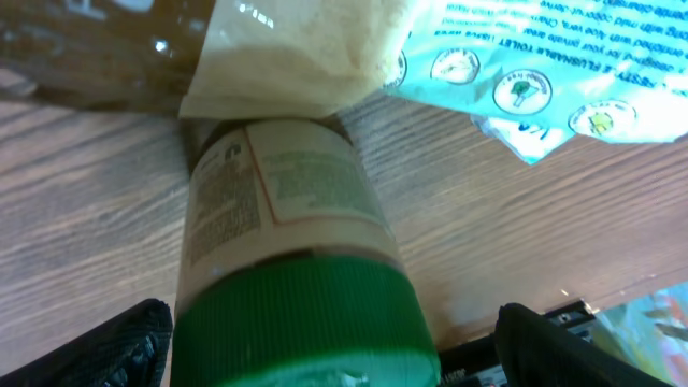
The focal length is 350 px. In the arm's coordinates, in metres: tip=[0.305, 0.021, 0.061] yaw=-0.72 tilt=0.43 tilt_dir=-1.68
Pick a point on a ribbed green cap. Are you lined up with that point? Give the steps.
Ribbed green cap: at (309, 321)
Spot straight below the gripper: (299, 166)
Offset right in the picture ≈ -0.009 m (as if seen from straight overhead; perspective puts the point's pixel right of the landing spot)
Offset up in the picture ≈ 0.025 m (as if seen from straight overhead; perspective puts the point's pixel below the landing spot)
Picture right, in the arm's axes = (cos(yaw), sin(yaw)) = (cos(-0.72), sin(-0.72)) = (0.752, -0.659)
Picture up, in the arm's axes = (-sin(yaw), cos(yaw)) = (0.659, 0.752)
Move = offset right × picture right + offset up × picture up = -0.009 × (0.752, -0.659) + 0.025 × (0.659, 0.752) = (0.010, 0.025) m
Goal = tip + move = (0.305, 0.021) + (0.010, 0.025) = (0.315, 0.046) m
Distance to move = √(0.010² + 0.025²) = 0.027 m
Lined up (within 0.02 m)? 0.027 ≥ 0.02, so no
